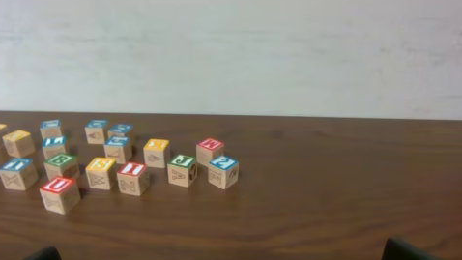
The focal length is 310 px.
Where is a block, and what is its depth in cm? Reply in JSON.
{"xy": [60, 193], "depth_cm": 35.3}
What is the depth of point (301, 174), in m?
0.442
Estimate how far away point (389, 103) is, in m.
0.592
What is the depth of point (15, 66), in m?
0.591
